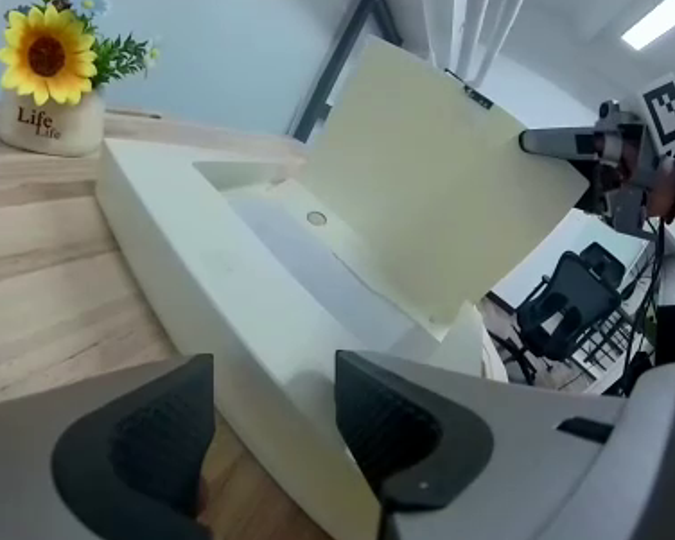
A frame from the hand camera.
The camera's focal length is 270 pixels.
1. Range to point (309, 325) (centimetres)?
Somewhere near 12.8 cm.
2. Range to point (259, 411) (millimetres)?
Somewhere near 115 mm.
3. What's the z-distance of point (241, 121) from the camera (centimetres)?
Point (241, 121) sits about 108.3 cm away.
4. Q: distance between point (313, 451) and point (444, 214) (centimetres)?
That's roughly 27.1 cm.
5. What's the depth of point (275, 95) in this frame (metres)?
About 1.156 m from the camera.
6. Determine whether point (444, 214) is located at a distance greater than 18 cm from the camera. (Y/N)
Y
